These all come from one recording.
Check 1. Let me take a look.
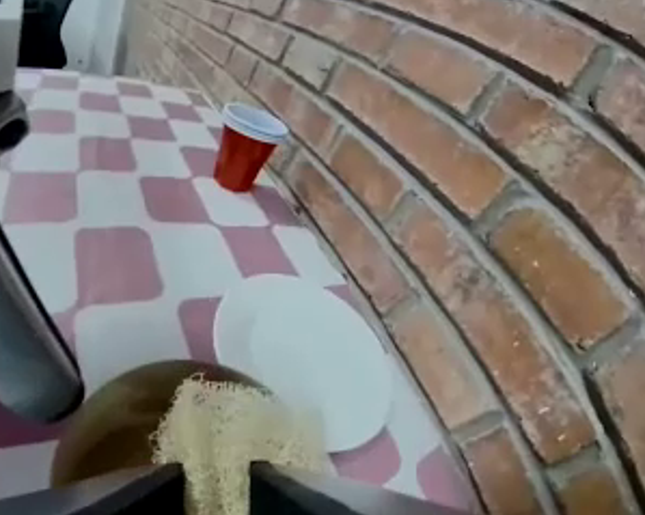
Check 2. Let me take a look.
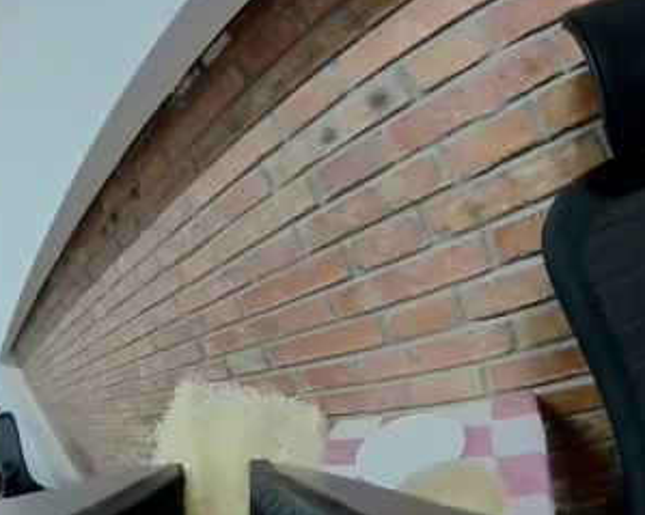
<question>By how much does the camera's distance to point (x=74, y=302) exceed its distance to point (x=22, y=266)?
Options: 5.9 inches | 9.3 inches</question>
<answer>5.9 inches</answer>
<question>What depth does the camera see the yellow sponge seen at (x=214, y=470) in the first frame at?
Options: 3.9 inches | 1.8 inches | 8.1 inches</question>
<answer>3.9 inches</answer>
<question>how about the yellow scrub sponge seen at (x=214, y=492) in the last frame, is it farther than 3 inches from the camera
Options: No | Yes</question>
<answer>Yes</answer>
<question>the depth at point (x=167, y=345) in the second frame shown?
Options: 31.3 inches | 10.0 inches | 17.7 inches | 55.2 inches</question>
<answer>31.3 inches</answer>
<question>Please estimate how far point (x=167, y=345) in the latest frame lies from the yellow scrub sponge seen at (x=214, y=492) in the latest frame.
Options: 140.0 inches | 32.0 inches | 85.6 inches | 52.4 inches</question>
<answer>32.0 inches</answer>
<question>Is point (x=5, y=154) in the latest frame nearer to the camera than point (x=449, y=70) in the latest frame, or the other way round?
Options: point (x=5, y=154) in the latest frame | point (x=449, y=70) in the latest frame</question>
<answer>point (x=449, y=70) in the latest frame</answer>
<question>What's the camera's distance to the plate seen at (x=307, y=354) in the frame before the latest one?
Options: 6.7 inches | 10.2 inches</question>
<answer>10.2 inches</answer>
